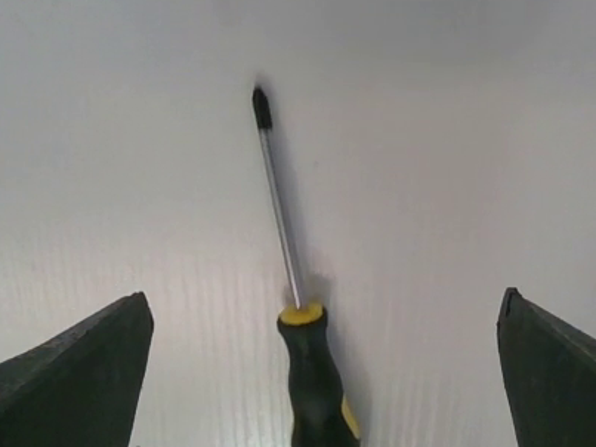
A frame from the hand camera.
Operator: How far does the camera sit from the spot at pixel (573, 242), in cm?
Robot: 20.8
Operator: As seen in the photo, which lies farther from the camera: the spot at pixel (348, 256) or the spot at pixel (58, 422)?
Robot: spot at pixel (348, 256)
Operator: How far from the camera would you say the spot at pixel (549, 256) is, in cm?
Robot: 21.1
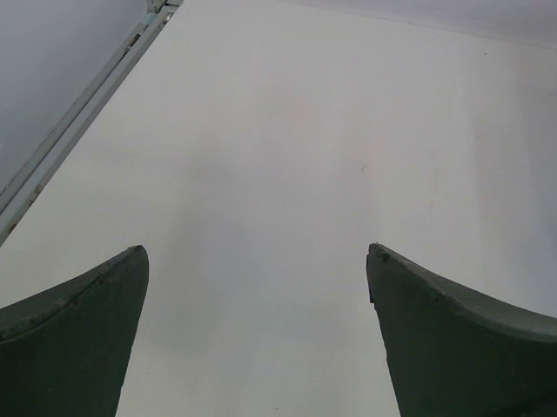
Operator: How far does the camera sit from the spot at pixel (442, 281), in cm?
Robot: 10.4
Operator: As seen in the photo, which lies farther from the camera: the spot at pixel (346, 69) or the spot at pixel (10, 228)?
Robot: spot at pixel (346, 69)
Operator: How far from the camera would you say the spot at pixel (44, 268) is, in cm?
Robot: 24.1
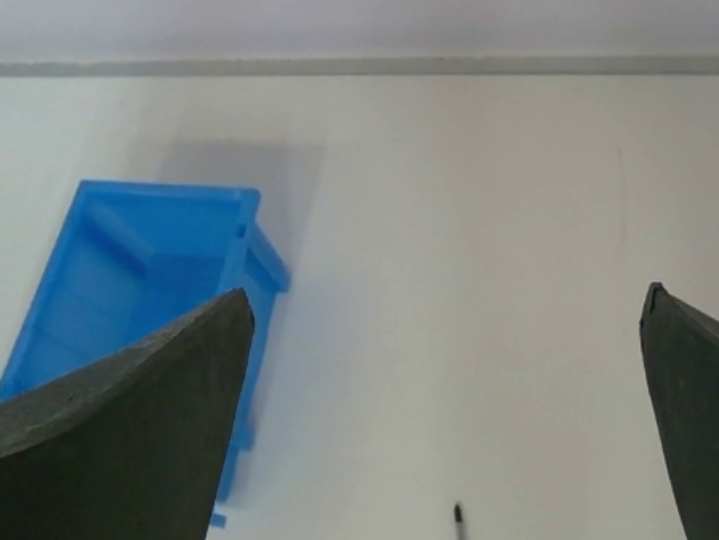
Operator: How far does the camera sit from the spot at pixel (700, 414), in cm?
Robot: 10.9
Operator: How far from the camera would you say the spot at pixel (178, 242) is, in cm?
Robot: 63.6
